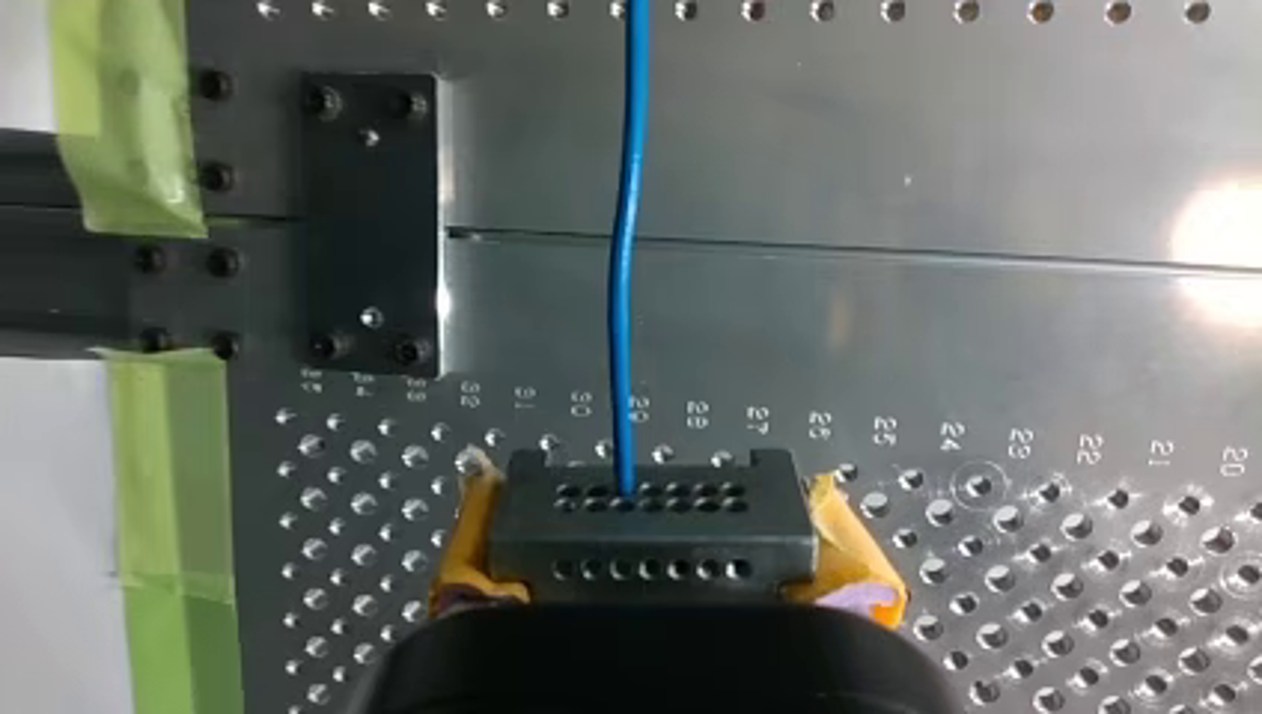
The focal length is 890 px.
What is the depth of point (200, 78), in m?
0.306
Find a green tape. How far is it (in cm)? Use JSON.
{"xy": [120, 58], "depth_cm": 30.7}
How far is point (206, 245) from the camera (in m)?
0.319
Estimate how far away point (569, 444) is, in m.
0.307
